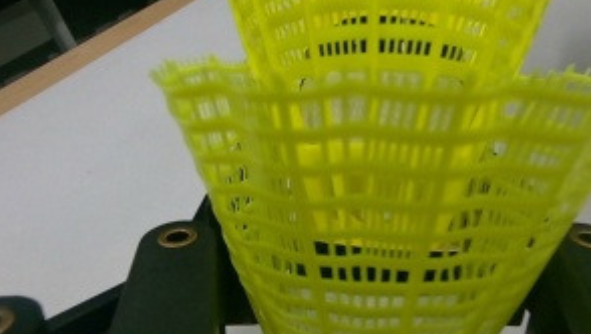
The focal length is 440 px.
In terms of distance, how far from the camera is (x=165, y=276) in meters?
0.070

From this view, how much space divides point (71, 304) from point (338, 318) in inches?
6.87

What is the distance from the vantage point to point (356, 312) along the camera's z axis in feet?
0.208

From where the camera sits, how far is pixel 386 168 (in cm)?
5.0

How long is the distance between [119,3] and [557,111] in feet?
8.218

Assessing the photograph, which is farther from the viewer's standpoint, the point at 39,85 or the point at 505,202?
the point at 39,85

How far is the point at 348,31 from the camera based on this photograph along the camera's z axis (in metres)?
0.133

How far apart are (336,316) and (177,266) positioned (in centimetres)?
2.7

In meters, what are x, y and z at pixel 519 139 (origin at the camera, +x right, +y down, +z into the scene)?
(0.026, -0.003, 0.048)

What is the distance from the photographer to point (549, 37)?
317mm

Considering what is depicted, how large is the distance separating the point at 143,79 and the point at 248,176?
1.089 ft

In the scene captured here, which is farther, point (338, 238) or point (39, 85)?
point (39, 85)

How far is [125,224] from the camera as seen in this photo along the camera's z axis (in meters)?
0.235

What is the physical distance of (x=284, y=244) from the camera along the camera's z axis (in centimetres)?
6.1

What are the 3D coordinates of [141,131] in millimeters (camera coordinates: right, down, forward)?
(-103, -23, 303)

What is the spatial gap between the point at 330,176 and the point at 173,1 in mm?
566

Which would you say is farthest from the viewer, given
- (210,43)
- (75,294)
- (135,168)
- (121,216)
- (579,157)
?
(210,43)

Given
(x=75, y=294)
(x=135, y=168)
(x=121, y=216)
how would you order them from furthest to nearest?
1. (x=135, y=168)
2. (x=121, y=216)
3. (x=75, y=294)

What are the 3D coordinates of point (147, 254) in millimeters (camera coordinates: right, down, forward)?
(-25, 15, 76)

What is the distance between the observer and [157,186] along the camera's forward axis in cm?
25.5

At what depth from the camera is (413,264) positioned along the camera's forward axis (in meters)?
0.058

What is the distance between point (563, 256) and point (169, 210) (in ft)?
0.659
